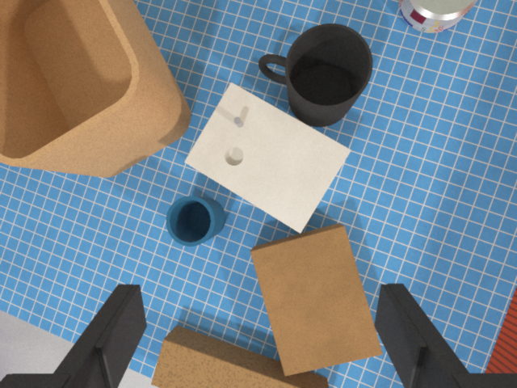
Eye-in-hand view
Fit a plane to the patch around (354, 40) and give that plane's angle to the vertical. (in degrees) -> approximately 2°
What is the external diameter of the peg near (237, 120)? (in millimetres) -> approximately 8 millimeters
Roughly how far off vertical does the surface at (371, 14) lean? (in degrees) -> approximately 90°
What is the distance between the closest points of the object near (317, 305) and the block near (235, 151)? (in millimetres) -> approximately 7 millimeters
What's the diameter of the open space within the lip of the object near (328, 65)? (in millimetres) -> approximately 84 millimeters
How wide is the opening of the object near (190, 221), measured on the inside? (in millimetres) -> approximately 50 millimeters
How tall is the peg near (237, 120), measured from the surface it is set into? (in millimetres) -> approximately 18 millimeters
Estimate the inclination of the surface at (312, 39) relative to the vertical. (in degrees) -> approximately 1°
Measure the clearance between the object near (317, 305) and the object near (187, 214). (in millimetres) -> approximately 48 millimeters
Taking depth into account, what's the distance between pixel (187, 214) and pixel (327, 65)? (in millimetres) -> approximately 274 millimeters
